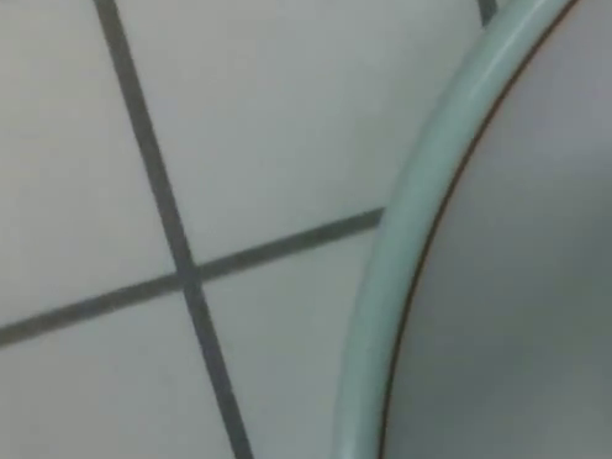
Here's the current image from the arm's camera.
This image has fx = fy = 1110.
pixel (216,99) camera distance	0.135 m
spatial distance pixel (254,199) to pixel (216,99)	0.013 m
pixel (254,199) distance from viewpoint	0.138 m
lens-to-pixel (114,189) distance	0.134 m
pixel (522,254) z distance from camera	0.131 m
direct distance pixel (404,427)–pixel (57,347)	0.043 m
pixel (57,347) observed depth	0.134 m
